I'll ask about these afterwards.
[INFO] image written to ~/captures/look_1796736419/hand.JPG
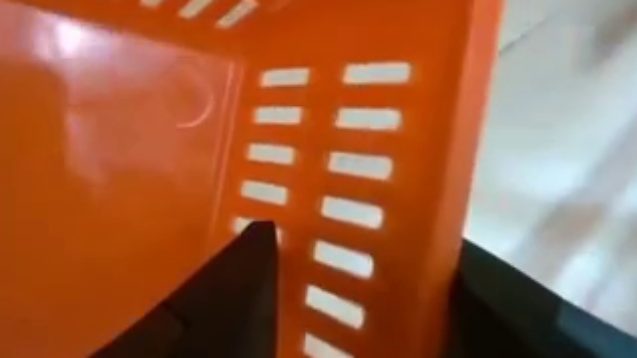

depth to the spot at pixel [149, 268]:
15.0 cm.
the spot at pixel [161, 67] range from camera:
14.5 cm.
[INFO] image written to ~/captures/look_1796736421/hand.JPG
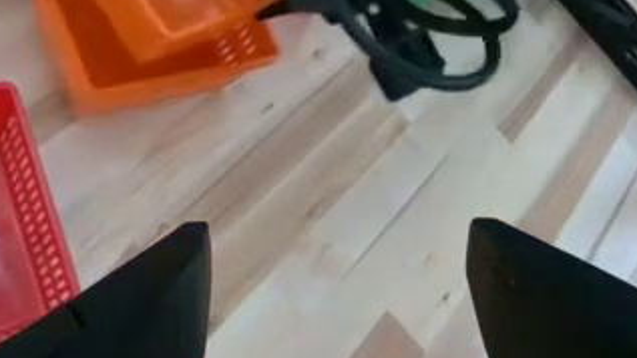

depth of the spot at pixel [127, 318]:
7.1 cm.
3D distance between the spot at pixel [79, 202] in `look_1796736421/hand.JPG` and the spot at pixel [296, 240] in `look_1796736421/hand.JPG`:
16.6 cm.
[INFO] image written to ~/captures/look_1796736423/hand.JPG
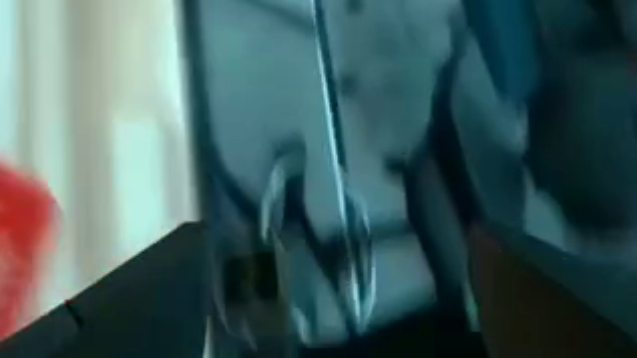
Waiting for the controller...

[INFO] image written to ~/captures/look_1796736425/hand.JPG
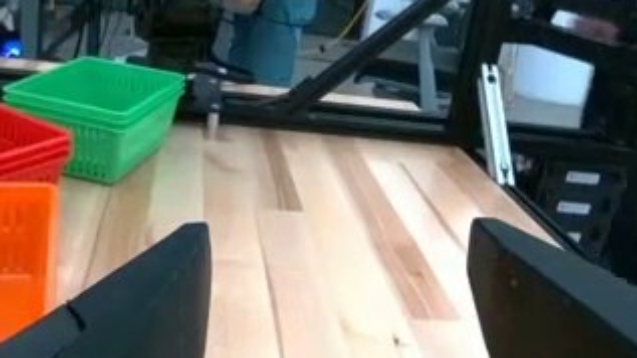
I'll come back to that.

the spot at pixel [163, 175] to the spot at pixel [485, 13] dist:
43.2 cm.
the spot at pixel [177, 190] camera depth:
57.9 cm.
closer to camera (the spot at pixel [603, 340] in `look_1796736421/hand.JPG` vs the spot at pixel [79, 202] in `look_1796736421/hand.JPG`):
The spot at pixel [603, 340] in `look_1796736421/hand.JPG`.
